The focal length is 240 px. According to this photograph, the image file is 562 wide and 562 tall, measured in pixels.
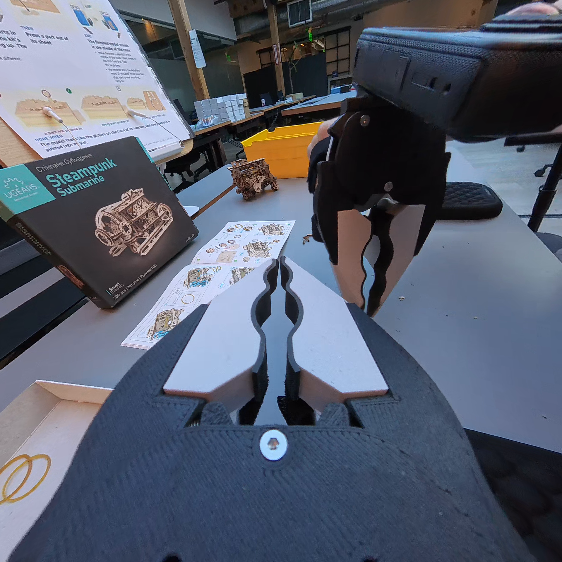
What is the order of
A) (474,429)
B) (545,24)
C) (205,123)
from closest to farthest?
1. (545,24)
2. (474,429)
3. (205,123)

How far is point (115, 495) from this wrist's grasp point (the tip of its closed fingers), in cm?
12.5

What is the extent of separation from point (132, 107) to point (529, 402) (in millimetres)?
645

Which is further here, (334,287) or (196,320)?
(334,287)

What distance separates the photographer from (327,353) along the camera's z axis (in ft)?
0.24

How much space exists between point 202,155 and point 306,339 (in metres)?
5.05

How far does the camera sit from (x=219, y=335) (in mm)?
82

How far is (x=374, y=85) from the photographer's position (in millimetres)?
122

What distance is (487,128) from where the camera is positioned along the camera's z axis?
0.08m

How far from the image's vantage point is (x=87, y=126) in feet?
1.16

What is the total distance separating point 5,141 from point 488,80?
456 millimetres

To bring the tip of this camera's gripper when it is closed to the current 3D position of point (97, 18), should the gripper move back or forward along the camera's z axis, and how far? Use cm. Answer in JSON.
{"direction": "forward", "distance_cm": 23.7}

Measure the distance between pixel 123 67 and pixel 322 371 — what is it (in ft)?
2.00

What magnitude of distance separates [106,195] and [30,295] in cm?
22.8

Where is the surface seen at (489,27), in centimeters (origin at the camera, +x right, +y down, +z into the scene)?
(6.5, -7.9, 7.3)

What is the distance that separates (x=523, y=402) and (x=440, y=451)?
7.41 inches

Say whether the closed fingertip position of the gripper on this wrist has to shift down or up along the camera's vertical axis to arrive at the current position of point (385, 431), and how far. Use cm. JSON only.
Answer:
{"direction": "down", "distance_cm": 5.0}

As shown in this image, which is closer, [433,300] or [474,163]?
[433,300]

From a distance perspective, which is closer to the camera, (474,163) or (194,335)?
(194,335)

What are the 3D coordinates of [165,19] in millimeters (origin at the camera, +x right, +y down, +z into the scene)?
(-2268, -5149, 4642)

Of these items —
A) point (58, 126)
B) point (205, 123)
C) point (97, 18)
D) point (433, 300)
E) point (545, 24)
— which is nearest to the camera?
point (545, 24)

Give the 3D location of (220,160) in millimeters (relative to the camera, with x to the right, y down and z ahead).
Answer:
(-854, -1693, 3314)

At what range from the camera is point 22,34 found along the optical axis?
1.010 feet

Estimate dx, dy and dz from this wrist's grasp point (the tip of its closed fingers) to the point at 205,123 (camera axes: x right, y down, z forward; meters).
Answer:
(-0.846, -1.750, 2.497)

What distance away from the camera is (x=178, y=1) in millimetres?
3370

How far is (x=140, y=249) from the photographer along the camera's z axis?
34.3 centimetres

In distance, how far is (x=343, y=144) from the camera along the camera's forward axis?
0.14 meters
